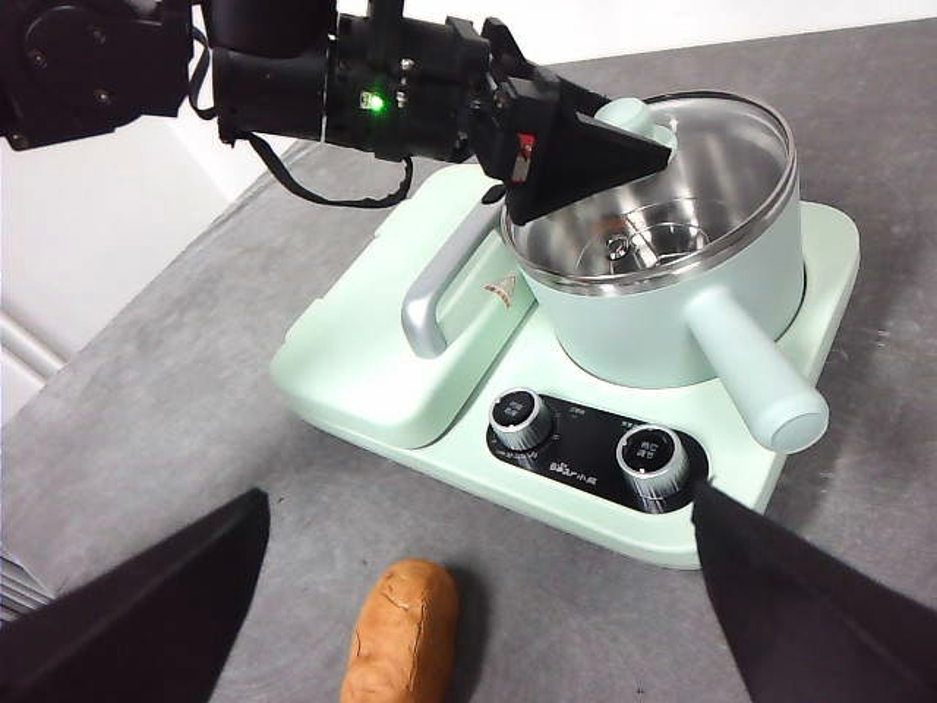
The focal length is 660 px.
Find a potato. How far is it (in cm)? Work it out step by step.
Location: (401, 630)
Edges: (355, 627), (455, 639)
Size in pixels = sqrt((455 - 355)^2 + (639 - 627)^2) = 101 px
Real size: about 5.7 cm
Distance = focal length * real size / size in pixels = 660 * 5.7 / 101 = 37.2 cm
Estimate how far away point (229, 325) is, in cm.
73.0
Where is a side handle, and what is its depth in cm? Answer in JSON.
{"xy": [763, 390], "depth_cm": 27.6}
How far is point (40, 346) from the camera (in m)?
1.356
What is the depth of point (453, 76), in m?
0.293
